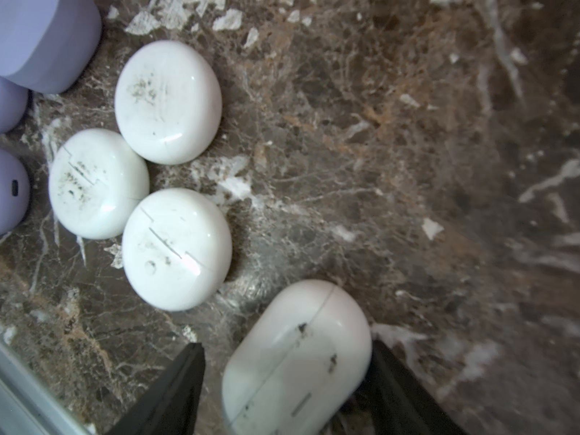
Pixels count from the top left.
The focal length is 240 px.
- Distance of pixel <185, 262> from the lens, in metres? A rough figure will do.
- Estimated at 0.10 metres.
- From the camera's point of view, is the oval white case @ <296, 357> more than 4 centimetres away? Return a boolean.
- True
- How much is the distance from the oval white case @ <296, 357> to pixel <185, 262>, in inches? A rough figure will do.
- Roughly 2 inches in a straight line.
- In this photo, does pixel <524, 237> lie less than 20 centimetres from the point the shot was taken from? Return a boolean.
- True
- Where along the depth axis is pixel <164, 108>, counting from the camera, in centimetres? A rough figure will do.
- I'd estimate 10 centimetres.
